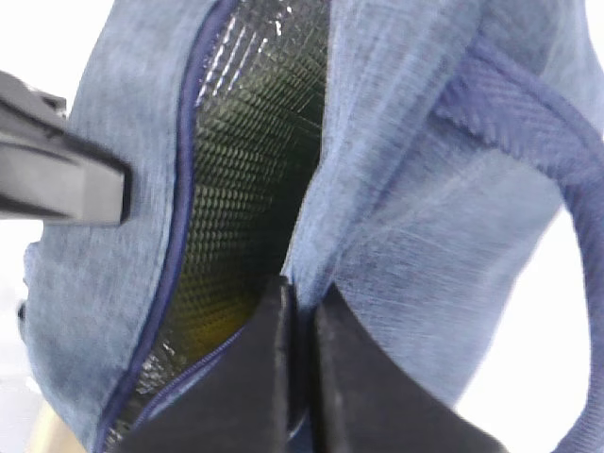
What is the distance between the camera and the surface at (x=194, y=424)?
61 millimeters

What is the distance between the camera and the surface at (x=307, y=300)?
101 millimeters

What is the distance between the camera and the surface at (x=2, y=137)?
143 millimeters

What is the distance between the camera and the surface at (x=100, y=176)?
144 millimeters

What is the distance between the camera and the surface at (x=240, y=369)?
76 millimeters

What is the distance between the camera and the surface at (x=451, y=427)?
60 millimeters

